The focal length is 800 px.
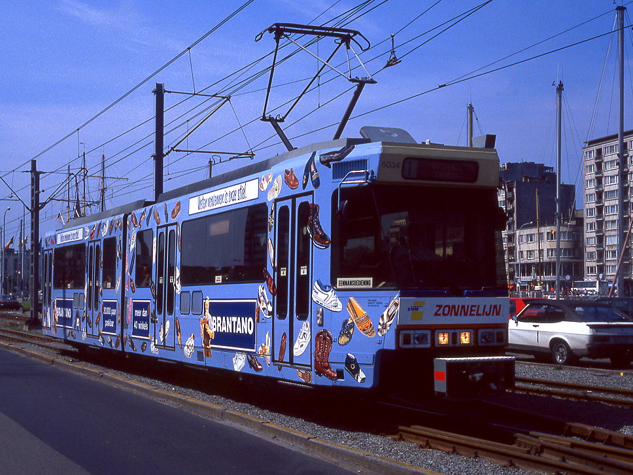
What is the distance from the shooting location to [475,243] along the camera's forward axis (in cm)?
974

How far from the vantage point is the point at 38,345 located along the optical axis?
2569 centimetres

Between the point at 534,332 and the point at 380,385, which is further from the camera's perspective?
the point at 534,332

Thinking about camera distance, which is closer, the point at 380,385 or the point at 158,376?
the point at 380,385

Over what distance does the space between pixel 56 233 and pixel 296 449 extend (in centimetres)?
1501

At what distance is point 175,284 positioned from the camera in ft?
45.0

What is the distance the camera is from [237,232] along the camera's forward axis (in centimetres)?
1182

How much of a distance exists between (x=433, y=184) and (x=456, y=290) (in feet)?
4.25

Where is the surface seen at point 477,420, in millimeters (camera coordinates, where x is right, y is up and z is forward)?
(1863, -2122, 9379)

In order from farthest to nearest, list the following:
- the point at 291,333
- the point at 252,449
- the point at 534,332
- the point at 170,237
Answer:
the point at 534,332, the point at 170,237, the point at 291,333, the point at 252,449

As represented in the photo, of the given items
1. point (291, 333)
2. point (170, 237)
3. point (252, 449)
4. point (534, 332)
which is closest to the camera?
point (252, 449)

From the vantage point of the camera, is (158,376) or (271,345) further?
(158,376)

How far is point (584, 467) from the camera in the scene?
6.98m

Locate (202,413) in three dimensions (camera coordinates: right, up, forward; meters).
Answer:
(-1.58, -2.44, 11.13)

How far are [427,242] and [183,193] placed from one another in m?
5.90

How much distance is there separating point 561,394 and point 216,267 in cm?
572

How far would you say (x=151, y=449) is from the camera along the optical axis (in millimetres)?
8634

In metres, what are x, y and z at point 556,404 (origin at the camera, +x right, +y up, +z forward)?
(3.48, -2.43, 11.75)

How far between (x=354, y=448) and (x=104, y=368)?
1124 cm

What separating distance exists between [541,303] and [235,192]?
10936mm

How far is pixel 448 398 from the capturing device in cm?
873

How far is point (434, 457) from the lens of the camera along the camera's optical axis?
795 cm

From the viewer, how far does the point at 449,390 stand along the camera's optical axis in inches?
344
